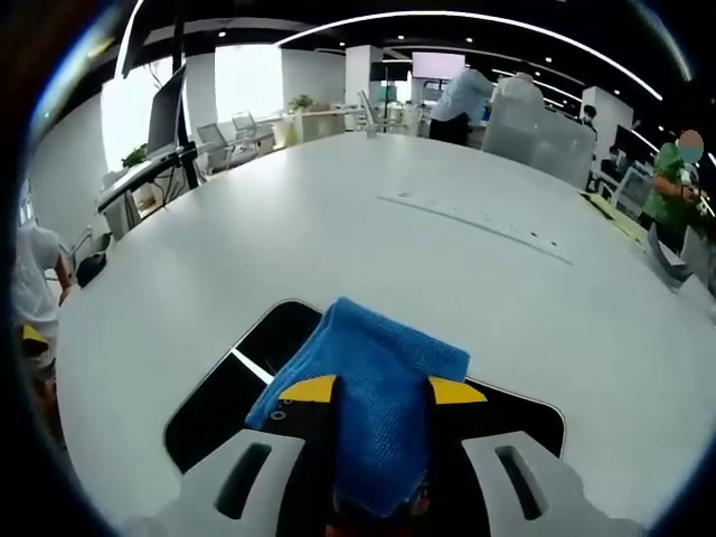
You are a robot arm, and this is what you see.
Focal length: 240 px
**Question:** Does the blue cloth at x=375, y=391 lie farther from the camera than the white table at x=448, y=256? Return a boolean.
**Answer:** False

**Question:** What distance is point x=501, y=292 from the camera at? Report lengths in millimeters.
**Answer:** Point x=501, y=292 sits about 194 millimeters away.

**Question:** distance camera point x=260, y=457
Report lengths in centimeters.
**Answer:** I'd estimate 4.9 centimeters.

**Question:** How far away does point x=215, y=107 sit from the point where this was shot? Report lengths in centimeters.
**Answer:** Its depth is about 286.0 centimeters.

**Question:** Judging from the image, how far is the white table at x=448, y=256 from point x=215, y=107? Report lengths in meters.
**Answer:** Roughly 5.067 meters in a straight line.

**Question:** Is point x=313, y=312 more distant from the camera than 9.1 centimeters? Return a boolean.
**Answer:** True

